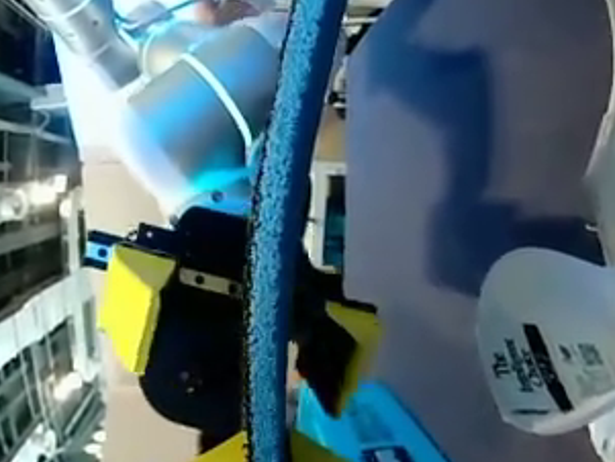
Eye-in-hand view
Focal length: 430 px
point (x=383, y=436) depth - 50.6 cm.
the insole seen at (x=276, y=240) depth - 7.0 cm.
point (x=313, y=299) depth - 19.2 cm.
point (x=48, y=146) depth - 583.7 cm.
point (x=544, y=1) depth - 29.0 cm.
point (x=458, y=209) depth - 47.6 cm.
